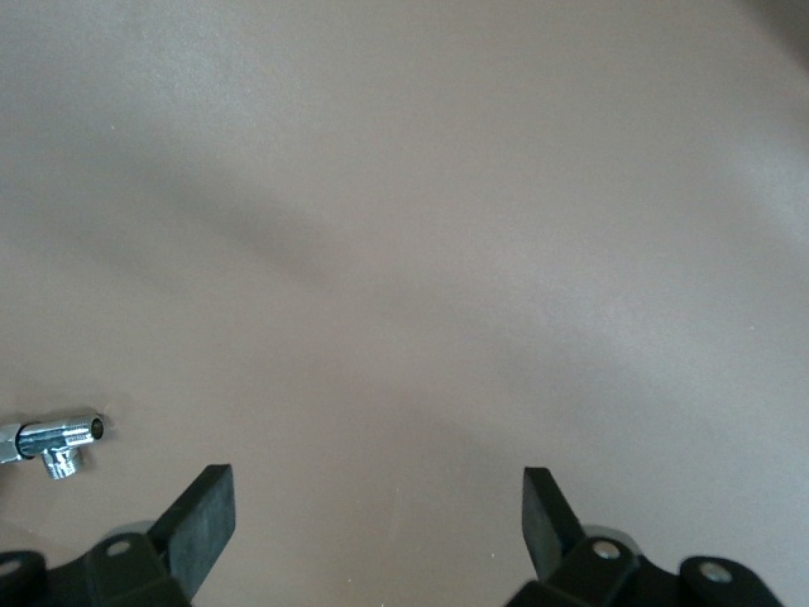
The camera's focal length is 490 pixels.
The lateral move that lines the hand up with the chrome fitting seen at x=49, y=440 is 22.2 cm left.
Along the tool axis, the chrome fitting seen at x=49, y=440 sits beyond the tool tip by 14.7 cm.
